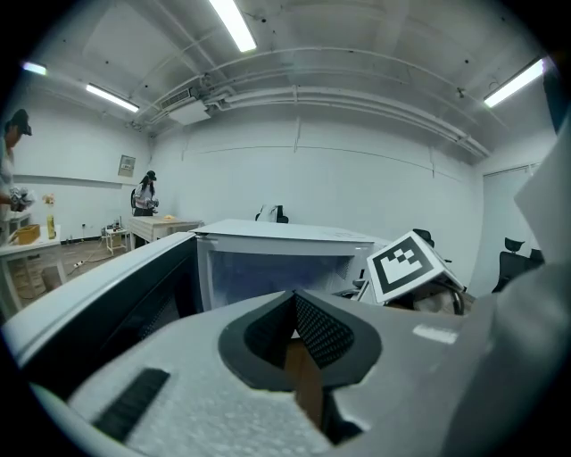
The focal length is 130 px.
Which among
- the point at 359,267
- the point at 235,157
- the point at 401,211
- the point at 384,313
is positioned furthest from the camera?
the point at 235,157

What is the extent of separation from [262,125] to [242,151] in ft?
1.987

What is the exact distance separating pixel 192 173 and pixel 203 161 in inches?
14.82

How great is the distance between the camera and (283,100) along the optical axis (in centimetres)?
162.5

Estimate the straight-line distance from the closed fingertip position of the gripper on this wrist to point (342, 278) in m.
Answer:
0.230

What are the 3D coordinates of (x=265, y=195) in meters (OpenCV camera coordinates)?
(-0.380, -0.488, 2.115)

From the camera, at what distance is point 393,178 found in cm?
177.4

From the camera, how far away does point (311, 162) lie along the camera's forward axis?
1981 mm

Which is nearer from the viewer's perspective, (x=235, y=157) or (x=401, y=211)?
(x=401, y=211)

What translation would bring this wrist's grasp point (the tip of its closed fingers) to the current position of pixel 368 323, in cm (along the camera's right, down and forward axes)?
(3.3, -0.2, -5.4)

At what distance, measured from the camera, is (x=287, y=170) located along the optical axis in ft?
6.711

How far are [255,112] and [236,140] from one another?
26.13 inches

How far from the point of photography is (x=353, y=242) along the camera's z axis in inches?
9.80

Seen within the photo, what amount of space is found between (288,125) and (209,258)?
2542mm

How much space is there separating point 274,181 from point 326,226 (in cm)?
106.9

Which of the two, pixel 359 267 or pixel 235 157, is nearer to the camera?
pixel 359 267

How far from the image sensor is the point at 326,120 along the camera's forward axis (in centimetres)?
190.3

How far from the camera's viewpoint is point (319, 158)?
6.429 ft

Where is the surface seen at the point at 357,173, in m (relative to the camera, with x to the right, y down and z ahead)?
(1.048, -0.798, 1.875)

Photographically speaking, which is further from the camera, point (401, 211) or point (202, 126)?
point (202, 126)

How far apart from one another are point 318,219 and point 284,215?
0.521 m

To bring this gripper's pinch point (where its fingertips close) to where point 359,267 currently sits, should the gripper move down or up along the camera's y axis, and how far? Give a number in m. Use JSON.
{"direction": "down", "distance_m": 0.036}

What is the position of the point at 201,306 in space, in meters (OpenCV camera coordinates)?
(-0.153, 0.142, 0.190)

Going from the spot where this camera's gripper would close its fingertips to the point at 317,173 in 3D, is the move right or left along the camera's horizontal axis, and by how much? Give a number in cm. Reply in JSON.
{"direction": "right", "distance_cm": 42.3}

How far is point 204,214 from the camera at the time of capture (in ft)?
7.641

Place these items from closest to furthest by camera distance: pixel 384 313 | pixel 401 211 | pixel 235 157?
pixel 384 313 → pixel 401 211 → pixel 235 157

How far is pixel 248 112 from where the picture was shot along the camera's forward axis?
2111 millimetres
